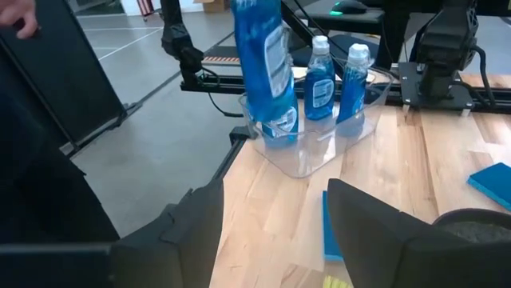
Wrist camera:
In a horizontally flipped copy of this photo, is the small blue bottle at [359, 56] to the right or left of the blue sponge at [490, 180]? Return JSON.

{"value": "right"}

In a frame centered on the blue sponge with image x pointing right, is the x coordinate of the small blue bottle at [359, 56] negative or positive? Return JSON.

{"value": "negative"}

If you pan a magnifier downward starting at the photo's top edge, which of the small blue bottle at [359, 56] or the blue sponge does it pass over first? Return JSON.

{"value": "the small blue bottle"}

